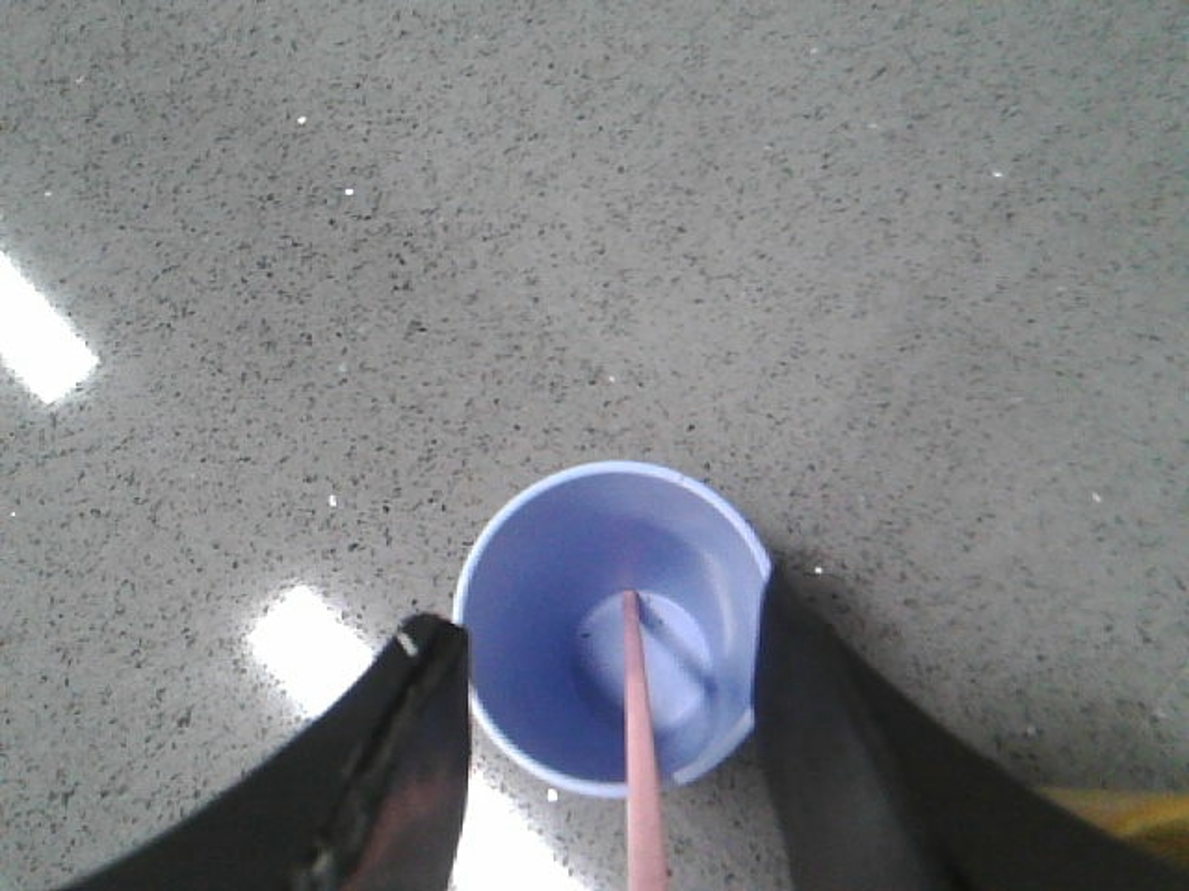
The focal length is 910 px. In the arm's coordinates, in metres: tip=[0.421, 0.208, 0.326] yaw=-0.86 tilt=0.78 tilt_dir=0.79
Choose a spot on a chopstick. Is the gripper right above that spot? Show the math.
Chopstick: at (636, 726)
Where the gripper would land: (645, 740)
Error right in the picture ≈ -0.003 m
Error up in the picture ≈ 0.004 m
Picture right, in the arm's axes = (cos(yaw), sin(yaw)) = (cos(-0.86), sin(-0.86)) = (0.652, -0.758)
Picture up, in the arm's axes = (-sin(yaw), cos(yaw)) = (0.758, 0.652)
Move = error right * picture right + error up * picture up = -0.003 * (0.652, -0.758) + 0.004 * (0.758, 0.652) = (0.001, 0.005) m
New position = tip + move = (0.421, 0.208) + (0.001, 0.005) = (0.422, 0.213) m
Length of the move = sqrt(0.001^2 + 0.005^2) = 0.005 m
Lined up (within 0.02 m)? 0.005 < 0.02, so yes
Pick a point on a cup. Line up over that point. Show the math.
Cup: at (541, 671)
Where the gripper would land: (645, 740)
Error right in the picture ≈ -0.032 m
Error up in the picture ≈ 0.025 m
Picture right, in the arm's axes = (cos(yaw), sin(yaw)) = (cos(-0.86), sin(-0.86)) = (0.652, -0.758)
Picture up, in the arm's axes = (-sin(yaw), cos(yaw)) = (0.758, 0.652)
Move = error right * picture right + error up * picture up = -0.032 * (0.652, -0.758) + 0.025 * (0.758, 0.652) = (-0.002, 0.041) m
New position = tip + move = (0.421, 0.208) + (-0.002, 0.041) = (0.419, 0.249) m
Length of the move = sqrt((-0.002)^2 + 0.041^2) = 0.041 m
Lined up before moving (within 0.02 m)? 0.041 >= 0.02, so no
